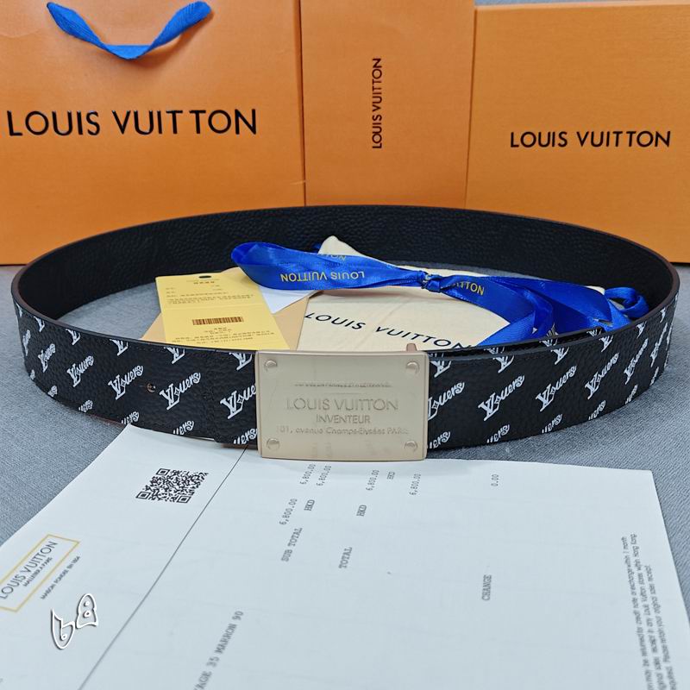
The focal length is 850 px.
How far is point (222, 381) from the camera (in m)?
0.441
